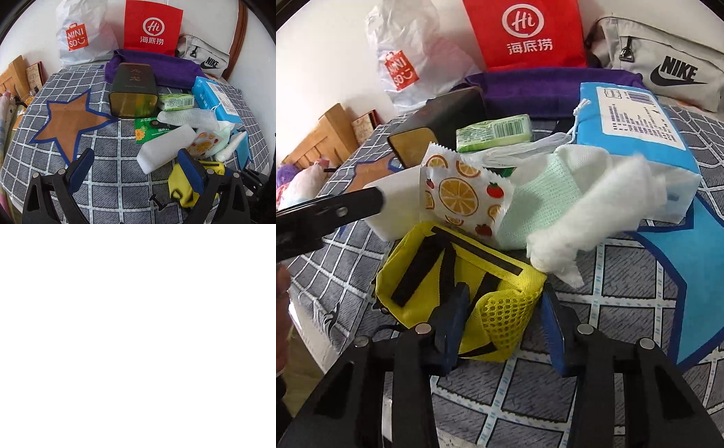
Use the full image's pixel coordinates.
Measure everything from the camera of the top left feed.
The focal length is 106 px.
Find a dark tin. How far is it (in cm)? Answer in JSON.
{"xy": [133, 91], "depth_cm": 15.6}
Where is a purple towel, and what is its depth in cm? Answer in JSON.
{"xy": [164, 69], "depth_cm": 34.5}
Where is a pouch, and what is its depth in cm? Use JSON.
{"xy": [179, 188], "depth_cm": 10.7}
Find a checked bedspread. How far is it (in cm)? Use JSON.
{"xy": [107, 143], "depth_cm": 16.4}
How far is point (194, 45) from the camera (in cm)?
34.2
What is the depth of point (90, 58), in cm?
32.5
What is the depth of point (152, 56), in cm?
38.1
